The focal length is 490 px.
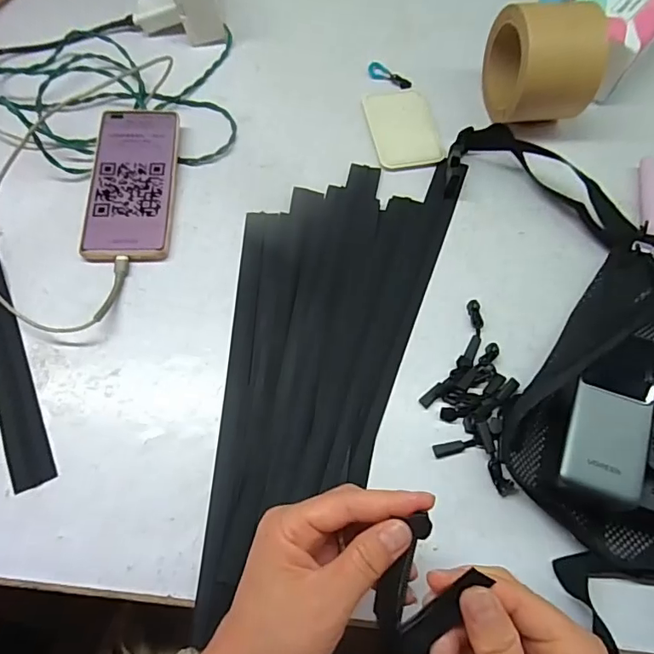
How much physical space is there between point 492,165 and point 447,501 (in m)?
0.334

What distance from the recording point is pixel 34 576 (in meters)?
0.333

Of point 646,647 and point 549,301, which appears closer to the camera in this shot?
point 646,647

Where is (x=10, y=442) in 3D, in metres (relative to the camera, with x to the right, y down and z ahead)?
(-0.240, 0.087, 0.370)

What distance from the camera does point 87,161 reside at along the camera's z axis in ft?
1.601

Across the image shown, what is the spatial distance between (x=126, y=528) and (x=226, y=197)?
302 millimetres

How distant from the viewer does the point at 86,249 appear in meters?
0.433

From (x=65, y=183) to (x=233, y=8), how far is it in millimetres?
297

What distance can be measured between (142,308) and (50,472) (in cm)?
14.5

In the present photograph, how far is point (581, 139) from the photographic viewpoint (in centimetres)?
51.7

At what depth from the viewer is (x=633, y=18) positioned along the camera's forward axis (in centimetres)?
49.3

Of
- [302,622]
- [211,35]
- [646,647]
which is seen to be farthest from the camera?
[211,35]

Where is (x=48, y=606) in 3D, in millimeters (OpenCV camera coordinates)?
(-328, 329, 575)

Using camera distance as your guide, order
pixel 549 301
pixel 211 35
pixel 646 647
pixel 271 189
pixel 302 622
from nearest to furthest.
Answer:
pixel 302 622, pixel 646 647, pixel 549 301, pixel 271 189, pixel 211 35

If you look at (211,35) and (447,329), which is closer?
(447,329)

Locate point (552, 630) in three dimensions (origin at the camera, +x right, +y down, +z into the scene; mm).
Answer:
(110, 148, 239)

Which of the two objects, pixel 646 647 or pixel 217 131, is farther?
pixel 217 131

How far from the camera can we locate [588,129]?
1.729ft

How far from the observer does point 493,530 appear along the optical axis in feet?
1.180

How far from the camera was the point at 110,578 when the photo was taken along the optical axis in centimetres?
33.6

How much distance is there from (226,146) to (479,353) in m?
0.321

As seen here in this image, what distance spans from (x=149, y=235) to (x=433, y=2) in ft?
1.488

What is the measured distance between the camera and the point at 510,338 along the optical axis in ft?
1.380
